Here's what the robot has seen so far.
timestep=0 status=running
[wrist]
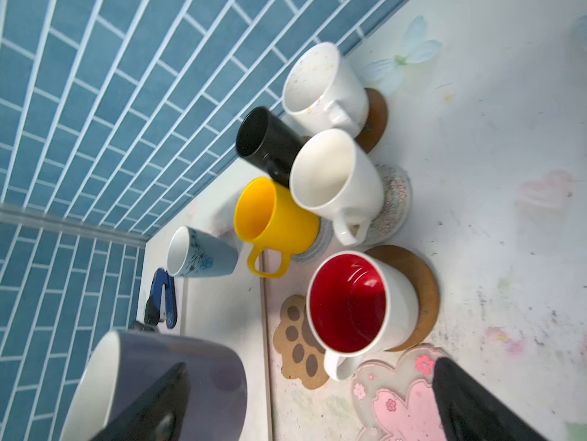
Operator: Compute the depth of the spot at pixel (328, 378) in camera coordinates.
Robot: 30.2 centimeters
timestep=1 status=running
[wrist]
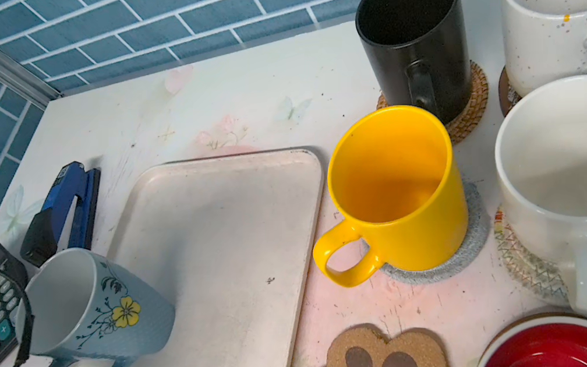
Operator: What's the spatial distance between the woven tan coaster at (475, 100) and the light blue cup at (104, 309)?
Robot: 36.0 centimeters
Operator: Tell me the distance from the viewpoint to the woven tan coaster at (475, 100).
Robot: 34.9 centimeters
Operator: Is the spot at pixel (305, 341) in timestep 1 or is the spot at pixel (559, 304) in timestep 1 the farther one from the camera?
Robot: the spot at pixel (305, 341) in timestep 1
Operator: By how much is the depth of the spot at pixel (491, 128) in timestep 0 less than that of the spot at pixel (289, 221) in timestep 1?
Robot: 14.1 centimeters
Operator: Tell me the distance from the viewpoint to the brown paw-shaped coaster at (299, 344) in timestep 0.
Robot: 33.9 centimeters
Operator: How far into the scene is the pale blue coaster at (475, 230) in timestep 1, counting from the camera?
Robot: 29.3 centimeters
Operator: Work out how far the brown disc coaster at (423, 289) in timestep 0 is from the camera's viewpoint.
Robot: 24.6 centimeters
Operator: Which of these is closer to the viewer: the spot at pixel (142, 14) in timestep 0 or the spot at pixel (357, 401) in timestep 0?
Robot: the spot at pixel (357, 401) in timestep 0
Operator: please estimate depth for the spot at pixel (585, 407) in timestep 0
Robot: 16.1 centimeters
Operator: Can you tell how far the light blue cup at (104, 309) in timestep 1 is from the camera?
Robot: 33.6 centimeters
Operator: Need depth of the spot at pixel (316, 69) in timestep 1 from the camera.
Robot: 48.5 centimeters
